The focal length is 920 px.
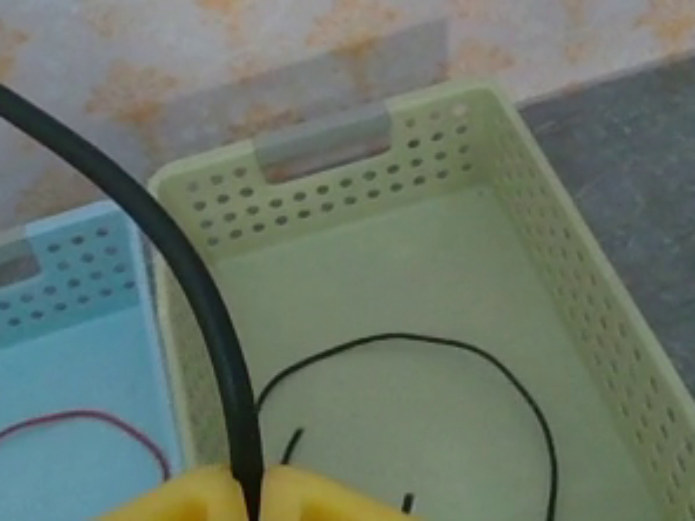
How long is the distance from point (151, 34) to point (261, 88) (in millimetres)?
82

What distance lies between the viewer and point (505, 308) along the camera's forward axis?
1.730 feet

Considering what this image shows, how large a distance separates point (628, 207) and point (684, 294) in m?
0.07

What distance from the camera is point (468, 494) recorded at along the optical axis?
0.47m

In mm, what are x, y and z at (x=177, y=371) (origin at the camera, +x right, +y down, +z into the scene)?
(-81, 53, 438)

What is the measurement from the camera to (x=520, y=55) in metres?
0.61

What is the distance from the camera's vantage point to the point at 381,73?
0.59m

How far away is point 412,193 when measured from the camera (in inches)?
22.68

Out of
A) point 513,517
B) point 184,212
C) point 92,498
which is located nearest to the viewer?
point 513,517

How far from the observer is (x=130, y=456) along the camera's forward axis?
50.2cm

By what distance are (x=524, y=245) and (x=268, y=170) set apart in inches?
6.11

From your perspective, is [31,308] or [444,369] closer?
[444,369]

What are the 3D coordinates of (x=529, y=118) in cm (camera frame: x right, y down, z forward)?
(12.1, -9.6, 62.5)

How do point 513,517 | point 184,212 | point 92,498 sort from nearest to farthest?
point 513,517
point 92,498
point 184,212

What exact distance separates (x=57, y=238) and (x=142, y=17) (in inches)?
5.36

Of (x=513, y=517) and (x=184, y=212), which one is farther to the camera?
(x=184, y=212)

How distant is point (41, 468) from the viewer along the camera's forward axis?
50.6 centimetres

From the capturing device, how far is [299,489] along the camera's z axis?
0.09 metres

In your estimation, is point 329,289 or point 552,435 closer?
point 552,435

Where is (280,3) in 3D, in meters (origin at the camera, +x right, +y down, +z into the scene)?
(-0.040, -0.152, 0.531)

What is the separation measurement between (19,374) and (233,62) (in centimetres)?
23.0

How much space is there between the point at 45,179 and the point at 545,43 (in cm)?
34.0

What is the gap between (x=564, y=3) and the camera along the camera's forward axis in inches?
23.11
